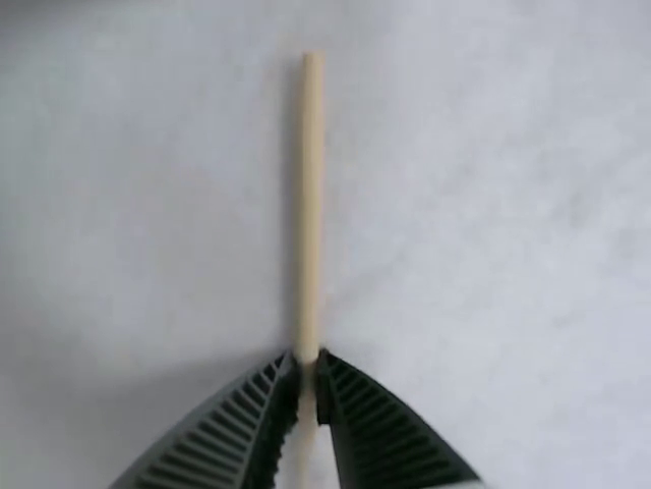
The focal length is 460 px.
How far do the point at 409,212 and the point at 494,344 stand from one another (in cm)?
5.1

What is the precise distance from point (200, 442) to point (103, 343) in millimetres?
49

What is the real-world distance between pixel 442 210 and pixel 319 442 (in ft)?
0.242

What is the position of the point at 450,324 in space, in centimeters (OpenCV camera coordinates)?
(3.5, 2.2, 12.8)

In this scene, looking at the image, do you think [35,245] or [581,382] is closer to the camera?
[35,245]

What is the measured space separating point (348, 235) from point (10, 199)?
0.074m

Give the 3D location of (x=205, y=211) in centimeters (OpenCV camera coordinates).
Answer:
(-2.7, -0.8, 10.3)

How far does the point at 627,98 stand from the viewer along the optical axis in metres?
0.102

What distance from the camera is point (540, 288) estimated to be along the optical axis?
0.125 m

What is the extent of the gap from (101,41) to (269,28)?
0.103 ft

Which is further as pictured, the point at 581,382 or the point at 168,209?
the point at 581,382

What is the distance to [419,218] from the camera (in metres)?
0.111

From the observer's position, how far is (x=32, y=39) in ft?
0.279

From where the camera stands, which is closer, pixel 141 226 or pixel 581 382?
pixel 141 226

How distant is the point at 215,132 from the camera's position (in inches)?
3.79

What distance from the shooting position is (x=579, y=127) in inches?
4.12

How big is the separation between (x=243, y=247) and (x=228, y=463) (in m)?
0.047

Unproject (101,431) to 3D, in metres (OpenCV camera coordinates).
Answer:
(-0.065, 0.054, 0.133)

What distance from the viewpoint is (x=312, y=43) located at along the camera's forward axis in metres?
0.091

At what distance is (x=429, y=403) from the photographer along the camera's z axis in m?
0.140

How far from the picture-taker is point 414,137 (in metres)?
0.101
